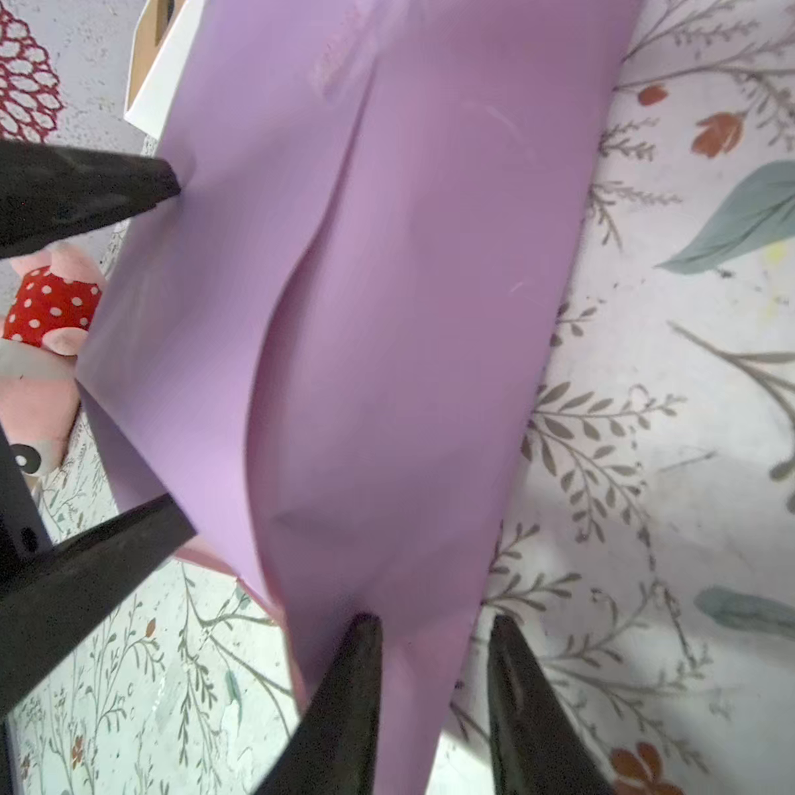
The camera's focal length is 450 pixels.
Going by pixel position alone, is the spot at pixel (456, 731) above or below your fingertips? below
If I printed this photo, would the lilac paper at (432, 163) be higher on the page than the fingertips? yes
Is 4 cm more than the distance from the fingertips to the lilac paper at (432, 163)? no
